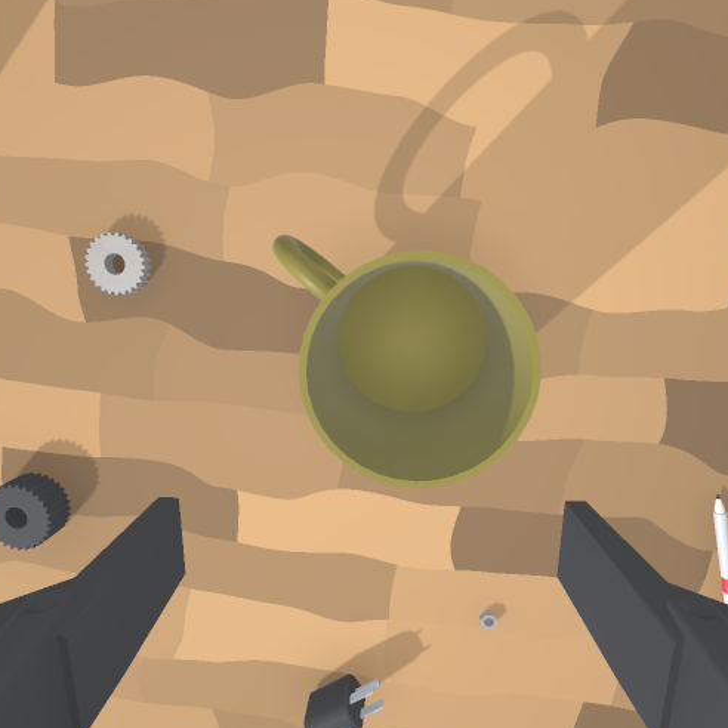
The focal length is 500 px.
Please estimate how far the mug seen at [415, 364] lies from the gear seen at [105, 268]. Roughly is fine. Say it as you would aloud. One hundred eighty-six millimetres.
What's the range from the camera to the gear seen at [105, 268]? Roughly is fine. Say it as you would aloud. Two hundred ninety-one millimetres.
Find the real distance, not the image one, between the nut seen at [489, 616] and the pen seen at [724, 554]. Roughly is fine. Say it as you would aloud. One hundred forty-seven millimetres.
I'd like to know the distance between point [494, 394] and point [639, 54]. Roughly is fine. Say it as you would aloud. One hundred ninety-three millimetres.
Compare point [494, 394] with the nut seen at [489, 616]: which one is closer to the camera? Point [494, 394].
What's the depth of the mug seen at [415, 364] in this frame? Roughly is fine. Say it as you would aloud. Two hundred ninety-three millimetres.
Compared with point [311, 338], is the pen seen at [724, 554] farther from the camera? Answer yes or no. Yes.
how about point [540, 474], is it farther than 660 millimetres from the camera
Answer yes or no. No.
